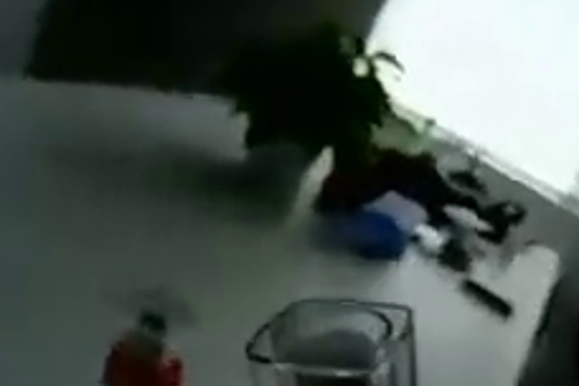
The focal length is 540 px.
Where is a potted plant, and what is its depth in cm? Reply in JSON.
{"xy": [311, 95], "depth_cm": 97.8}
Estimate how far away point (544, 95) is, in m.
2.13
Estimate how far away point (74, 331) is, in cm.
47.1
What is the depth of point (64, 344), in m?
0.45
